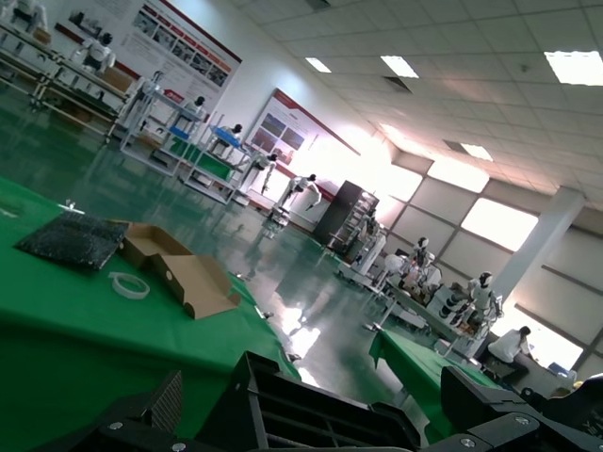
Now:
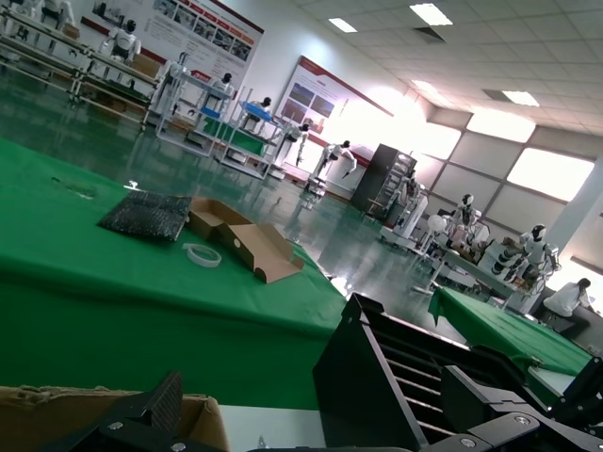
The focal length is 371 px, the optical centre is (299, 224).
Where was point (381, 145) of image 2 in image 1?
[346, 182]
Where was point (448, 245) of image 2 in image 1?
[401, 286]
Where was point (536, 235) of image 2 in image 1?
[483, 282]
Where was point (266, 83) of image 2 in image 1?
[239, 110]
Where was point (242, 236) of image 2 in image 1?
[176, 269]
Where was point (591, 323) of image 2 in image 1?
[530, 370]
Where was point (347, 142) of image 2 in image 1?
[313, 176]
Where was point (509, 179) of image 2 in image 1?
[463, 225]
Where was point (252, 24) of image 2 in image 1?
[230, 52]
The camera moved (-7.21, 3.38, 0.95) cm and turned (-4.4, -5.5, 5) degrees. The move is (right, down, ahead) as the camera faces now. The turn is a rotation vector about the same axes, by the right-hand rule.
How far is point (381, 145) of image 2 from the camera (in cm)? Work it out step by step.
Match in image 1: (346, 182)
Lens distortion: small
Corrected for the turn = (346, 182) rotated by (4.4, 5.5, -5) degrees = (378, 146)
Disparity in x = 378 - 381 = -3 px, too small to triangulate
Depth ≈ 925.2 cm
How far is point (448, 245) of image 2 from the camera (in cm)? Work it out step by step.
Match in image 1: (401, 286)
Lens distortion: small
Corrected for the turn = (401, 286) rotated by (4.4, 5.5, -5) degrees = (443, 248)
Disparity in x = 443 - 448 = -5 px, too small to triangulate
Depth ≈ 465.7 cm
